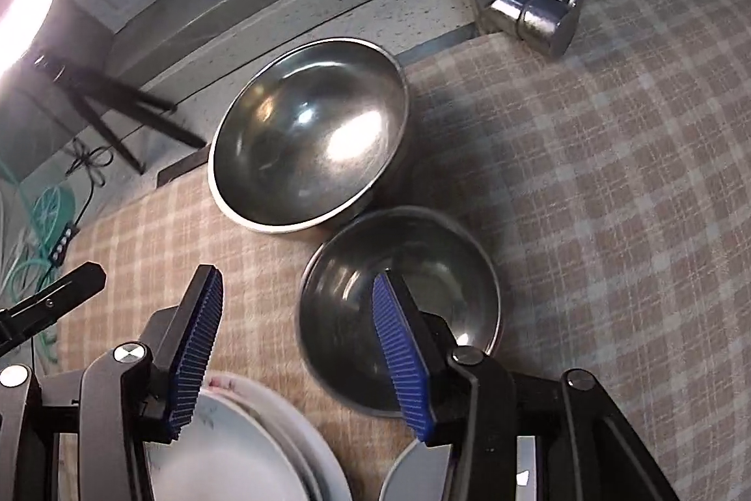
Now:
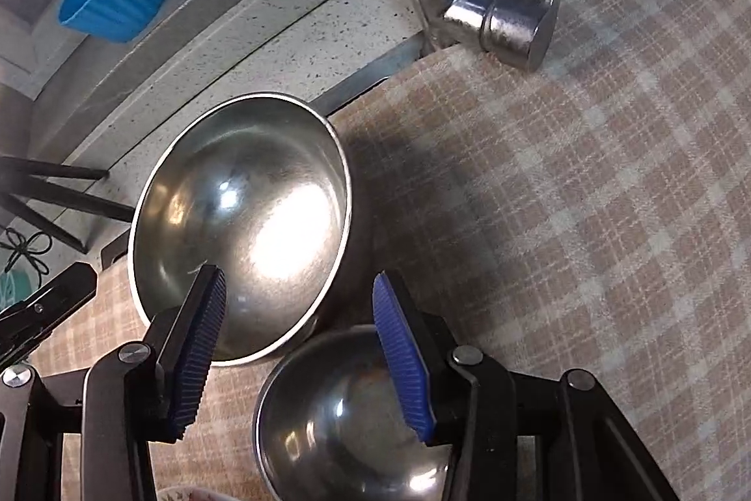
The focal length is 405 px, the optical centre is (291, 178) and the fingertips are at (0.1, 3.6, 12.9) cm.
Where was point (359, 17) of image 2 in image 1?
[422, 5]
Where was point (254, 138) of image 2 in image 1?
[333, 73]
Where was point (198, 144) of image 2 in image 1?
[285, 72]
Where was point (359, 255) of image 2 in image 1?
[400, 175]
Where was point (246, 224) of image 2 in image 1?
[316, 136]
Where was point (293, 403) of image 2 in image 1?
[334, 278]
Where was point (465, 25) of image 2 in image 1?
[506, 15]
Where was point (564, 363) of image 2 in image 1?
[558, 288]
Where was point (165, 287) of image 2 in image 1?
[241, 171]
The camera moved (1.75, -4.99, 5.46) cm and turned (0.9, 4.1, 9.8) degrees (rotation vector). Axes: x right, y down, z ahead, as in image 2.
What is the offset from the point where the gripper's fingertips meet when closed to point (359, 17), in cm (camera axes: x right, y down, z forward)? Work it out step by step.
Match in image 1: (422, 5)
Lens distortion: too large to triangulate
Depth ≈ 32.2 cm
Right of the camera ≈ 5.8 cm
Down from the camera ≈ -13.7 cm
From the fingertips = (right, down, depth) - fingertips = (5.8, -13.7, 32.2) - (0.1, 3.6, 12.9) = (5.7, -17.3, 19.3) cm
Would closing now pinch that exact spot? no
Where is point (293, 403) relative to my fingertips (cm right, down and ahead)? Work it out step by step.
Match in image 1: (334, 278)
Lens distortion: too large to triangulate
Depth ≈ 16.5 cm
Right of the camera ≈ 0.1 cm
Down from the camera ≈ 10.3 cm
From the fingertips = (right, down, depth) - fingertips = (0.1, 10.3, 16.5) - (0.1, 3.6, 12.9) = (0.0, 6.7, 3.6) cm
Would closing now pinch that exact spot? no
